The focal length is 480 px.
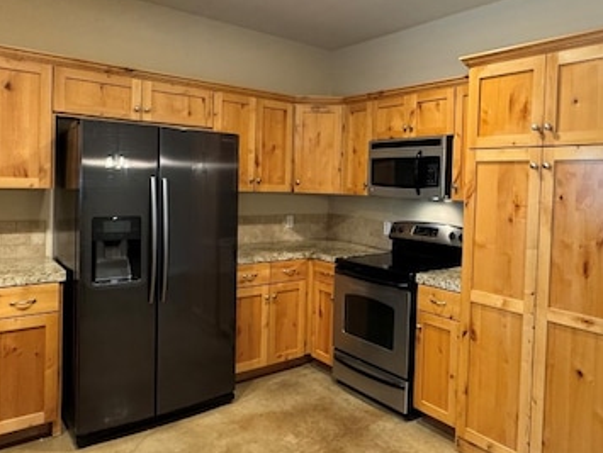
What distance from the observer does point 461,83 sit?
10.0 ft

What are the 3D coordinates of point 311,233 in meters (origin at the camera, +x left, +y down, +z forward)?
(-0.13, 0.06, 4.75)

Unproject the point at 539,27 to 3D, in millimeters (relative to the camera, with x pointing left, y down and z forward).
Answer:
(-1591, -1327, 2926)

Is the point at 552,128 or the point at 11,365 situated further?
the point at 11,365

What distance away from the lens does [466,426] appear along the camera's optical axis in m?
2.71

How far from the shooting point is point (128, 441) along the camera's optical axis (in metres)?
3.06

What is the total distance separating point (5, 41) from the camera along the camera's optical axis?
3.29 meters

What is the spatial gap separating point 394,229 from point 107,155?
6.80ft

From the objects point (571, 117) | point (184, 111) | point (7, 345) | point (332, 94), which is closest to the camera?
point (571, 117)

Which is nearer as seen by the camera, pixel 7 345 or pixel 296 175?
pixel 7 345

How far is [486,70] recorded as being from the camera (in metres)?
2.49

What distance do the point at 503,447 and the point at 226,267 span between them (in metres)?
2.01

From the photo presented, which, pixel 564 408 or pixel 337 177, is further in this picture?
pixel 337 177

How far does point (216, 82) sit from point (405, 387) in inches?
107

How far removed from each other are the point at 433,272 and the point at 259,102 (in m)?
1.95

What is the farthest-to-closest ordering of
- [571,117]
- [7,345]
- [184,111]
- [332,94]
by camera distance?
[332,94] > [184,111] > [7,345] > [571,117]

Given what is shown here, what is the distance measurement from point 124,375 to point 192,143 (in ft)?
4.76

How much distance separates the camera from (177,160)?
10.1 ft

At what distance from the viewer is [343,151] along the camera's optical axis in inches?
160

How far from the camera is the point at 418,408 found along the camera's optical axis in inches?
122

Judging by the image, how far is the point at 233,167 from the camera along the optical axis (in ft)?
10.9

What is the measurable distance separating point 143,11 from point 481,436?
373 centimetres

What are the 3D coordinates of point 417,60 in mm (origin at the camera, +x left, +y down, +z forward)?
(-994, -1417, 3880)
